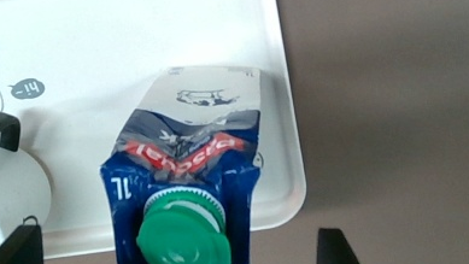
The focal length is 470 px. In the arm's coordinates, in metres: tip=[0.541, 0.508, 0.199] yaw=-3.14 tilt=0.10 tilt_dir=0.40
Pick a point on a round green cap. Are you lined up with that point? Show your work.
Round green cap: pixel (180, 250)
Where the gripper would land: (186, 233)
Offset right in the picture ≈ -0.002 m
Offset up in the picture ≈ -0.007 m
Picture right, in the arm's axes = (cos(yaw), sin(yaw)) = (cos(-3.14), sin(-3.14)) = (-1.000, -0.002)
Picture up, in the arm's axes = (-sin(yaw), cos(yaw)) = (0.002, -1.000)
Move = offset right * picture right + offset up * picture up = -0.002 * (-1.000, -0.002) + (-0.007) * (0.002, -1.000) = (0.002, 0.007) m
Goal = tip + move = (0.541, 0.508) + (0.002, 0.007) = (0.543, 0.515) m
Length of the move = sqrt(0.002^2 + 0.007^2) = 0.007 m
Lined up (within 0.02 m)? 0.007 < 0.02, so yes
